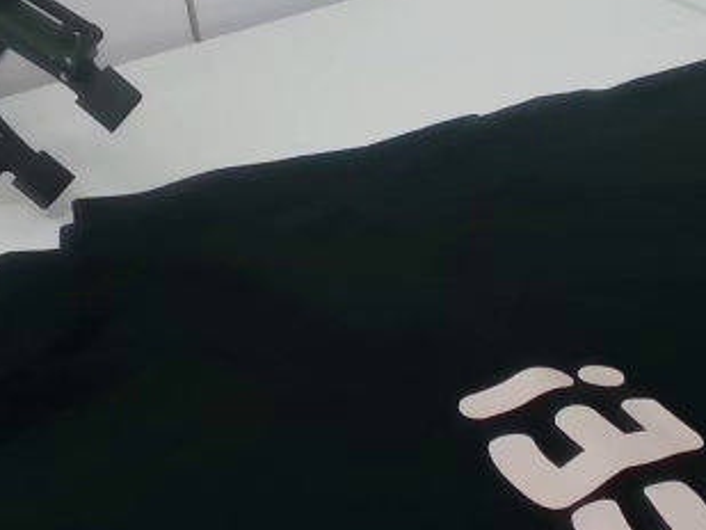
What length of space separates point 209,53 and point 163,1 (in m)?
0.046

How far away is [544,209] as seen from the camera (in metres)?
0.502

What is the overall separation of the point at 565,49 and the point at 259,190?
0.608 feet

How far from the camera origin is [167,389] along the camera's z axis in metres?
0.430

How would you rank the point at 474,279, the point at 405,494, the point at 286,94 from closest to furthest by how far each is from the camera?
1. the point at 405,494
2. the point at 474,279
3. the point at 286,94

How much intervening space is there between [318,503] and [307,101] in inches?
11.92

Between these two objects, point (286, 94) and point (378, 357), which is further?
point (286, 94)

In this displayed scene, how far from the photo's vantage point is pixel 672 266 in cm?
45.5

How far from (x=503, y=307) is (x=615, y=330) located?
38mm

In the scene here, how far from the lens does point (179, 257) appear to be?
497 millimetres

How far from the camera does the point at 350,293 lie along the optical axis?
46.6 cm

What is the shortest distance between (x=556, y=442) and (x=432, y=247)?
0.122 m

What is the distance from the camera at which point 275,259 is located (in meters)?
0.492

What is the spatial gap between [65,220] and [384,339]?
18.8 centimetres

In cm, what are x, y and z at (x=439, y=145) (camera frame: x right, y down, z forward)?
(3.5, -4.9, 55.9)

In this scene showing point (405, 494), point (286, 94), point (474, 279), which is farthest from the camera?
point (286, 94)

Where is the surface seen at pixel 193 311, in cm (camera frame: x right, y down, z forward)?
(-5.4, 1.6, 46.7)

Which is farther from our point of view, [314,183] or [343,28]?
[343,28]

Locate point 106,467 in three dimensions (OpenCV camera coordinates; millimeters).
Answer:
(-71, 58, 401)

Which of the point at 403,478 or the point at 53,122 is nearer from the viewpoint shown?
the point at 403,478

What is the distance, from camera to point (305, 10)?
77.9cm

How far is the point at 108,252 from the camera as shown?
499mm

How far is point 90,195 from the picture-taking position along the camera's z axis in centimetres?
58.7
